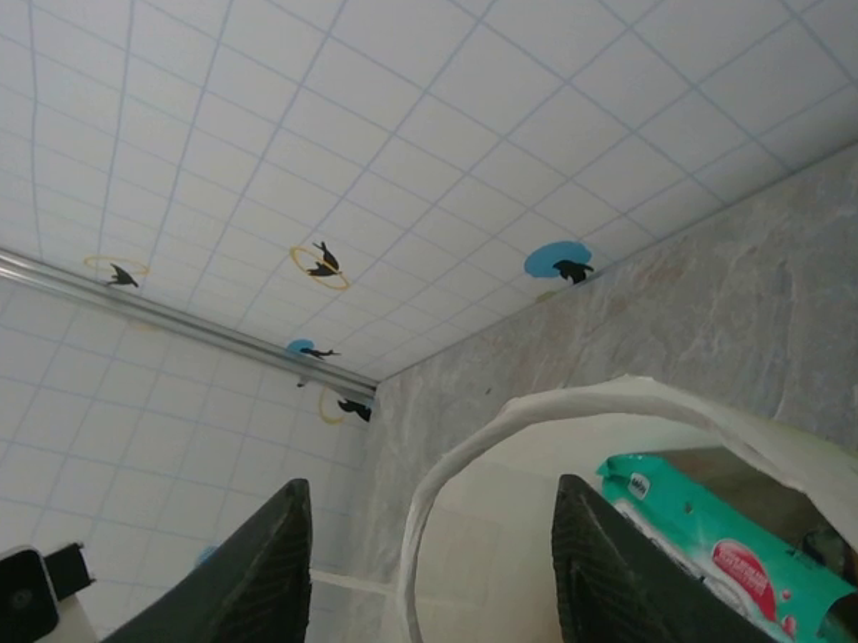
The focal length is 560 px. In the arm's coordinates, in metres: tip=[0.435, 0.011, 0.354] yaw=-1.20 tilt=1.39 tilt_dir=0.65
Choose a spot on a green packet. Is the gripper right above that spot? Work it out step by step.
Green packet: at (767, 579)
Spot straight below the gripper: right of the picture
Gap right in the picture ≈ -0.023 m
Gap up in the picture ≈ 0.020 m
Picture right, in the arm's axes = (cos(yaw), sin(yaw)) = (cos(-1.20), sin(-1.20)) = (0.362, -0.932)
Picture up, in the arm's axes = (-sin(yaw), cos(yaw)) = (0.932, 0.362)
Move = gap right · picture right + gap up · picture up = -0.023 · (0.362, -0.932) + 0.020 · (0.932, 0.362) = (0.010, 0.029) m
Target = tip + move = (0.435, 0.011) + (0.010, 0.029) = (0.445, 0.040) m
Distance to move = √(0.010² + 0.029²) = 0.031 m
Lined up (within 0.02 m)? 0.031 ≥ 0.02, so no
